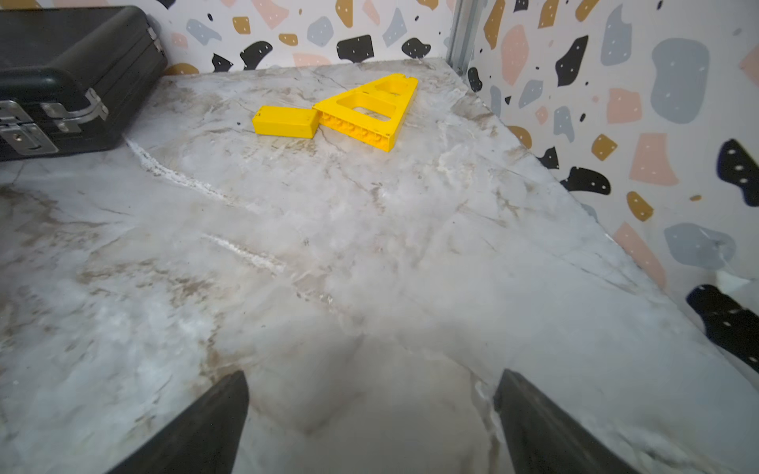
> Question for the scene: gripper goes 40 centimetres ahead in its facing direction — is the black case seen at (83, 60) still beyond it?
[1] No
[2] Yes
[1] No
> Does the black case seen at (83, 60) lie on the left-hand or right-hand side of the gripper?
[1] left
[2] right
[1] left
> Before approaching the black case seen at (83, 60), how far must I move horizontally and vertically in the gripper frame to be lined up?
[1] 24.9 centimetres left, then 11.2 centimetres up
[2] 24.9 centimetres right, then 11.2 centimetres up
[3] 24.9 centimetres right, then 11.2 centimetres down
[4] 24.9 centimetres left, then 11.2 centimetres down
[1] 24.9 centimetres left, then 11.2 centimetres up
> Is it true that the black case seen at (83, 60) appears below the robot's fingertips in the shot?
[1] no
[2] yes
[1] no
